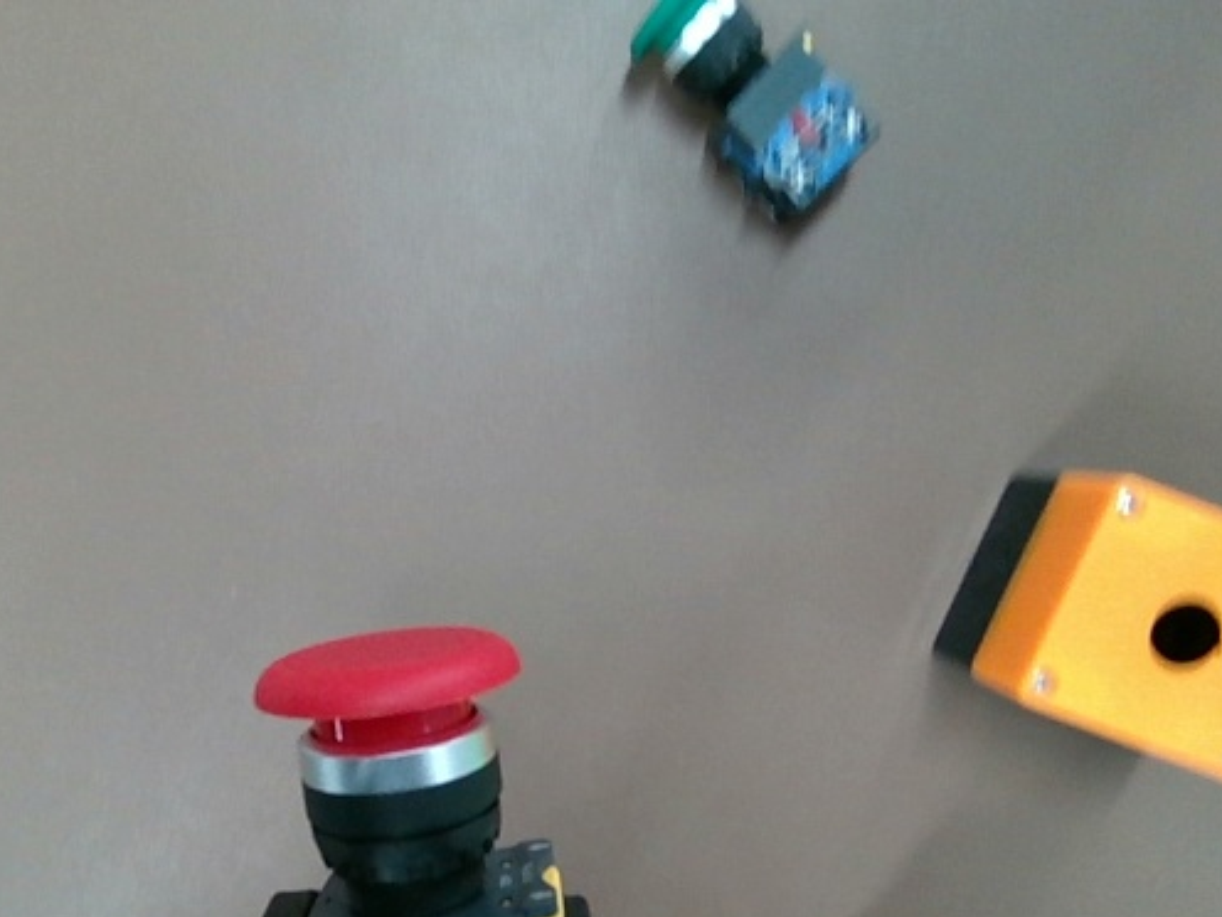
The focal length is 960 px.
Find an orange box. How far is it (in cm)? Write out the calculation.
Pixel: (1112, 610)
Edges: (1088, 731), (1178, 491)
Span in pixels = √((1178 − 1088)² + (731 − 491)²) = 256 px
Actual span ≈ 7.5 cm
Distance from the camera = focal length × actual span / span in pixels = 960 × 7.5 / 256 = 28.1 cm
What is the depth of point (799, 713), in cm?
35.4
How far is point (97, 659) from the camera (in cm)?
36.0
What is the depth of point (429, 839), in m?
0.139
